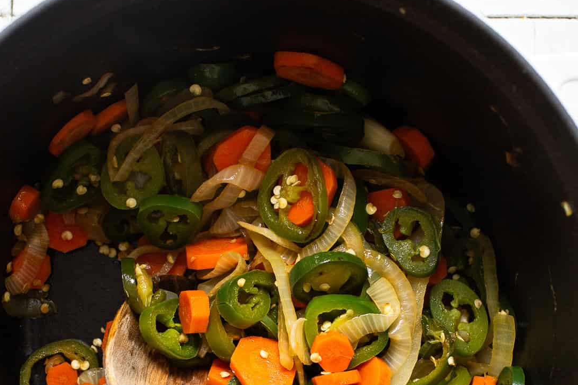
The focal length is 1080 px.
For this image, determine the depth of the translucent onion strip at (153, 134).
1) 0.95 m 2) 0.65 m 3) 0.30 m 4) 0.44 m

4

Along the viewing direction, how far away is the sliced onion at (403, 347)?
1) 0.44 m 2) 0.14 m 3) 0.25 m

1

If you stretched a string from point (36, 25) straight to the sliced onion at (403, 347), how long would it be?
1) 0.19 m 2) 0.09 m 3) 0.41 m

1

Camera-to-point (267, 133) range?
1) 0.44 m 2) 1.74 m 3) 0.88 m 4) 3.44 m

1

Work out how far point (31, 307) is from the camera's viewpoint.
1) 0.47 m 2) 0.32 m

1

